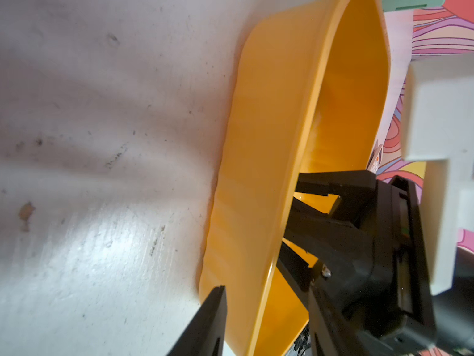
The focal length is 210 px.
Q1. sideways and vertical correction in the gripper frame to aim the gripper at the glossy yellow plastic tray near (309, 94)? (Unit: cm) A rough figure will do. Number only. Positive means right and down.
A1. (2, -8)

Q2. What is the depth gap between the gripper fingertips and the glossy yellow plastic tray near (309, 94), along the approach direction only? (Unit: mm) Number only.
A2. 33

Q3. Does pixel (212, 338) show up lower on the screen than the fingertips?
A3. yes

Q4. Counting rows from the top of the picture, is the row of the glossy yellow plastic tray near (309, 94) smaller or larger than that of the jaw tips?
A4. smaller

